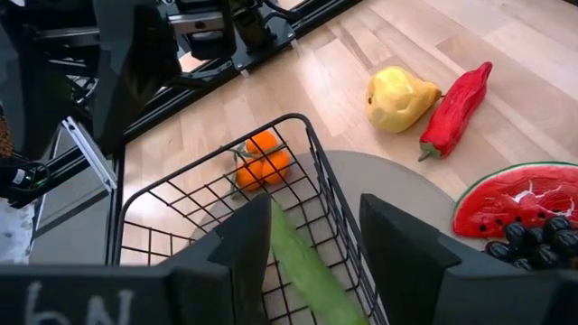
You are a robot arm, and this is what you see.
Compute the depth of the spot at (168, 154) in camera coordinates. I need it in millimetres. Depth: 547 millimetres.
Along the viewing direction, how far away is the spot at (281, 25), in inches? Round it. It's about 22 inches away.
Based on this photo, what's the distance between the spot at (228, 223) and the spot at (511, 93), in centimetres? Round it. I'd say 40 centimetres.
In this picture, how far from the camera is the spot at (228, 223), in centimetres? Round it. That's 8 centimetres.
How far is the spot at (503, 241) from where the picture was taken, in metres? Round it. About 0.27 metres.
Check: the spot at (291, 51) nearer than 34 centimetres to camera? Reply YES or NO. NO
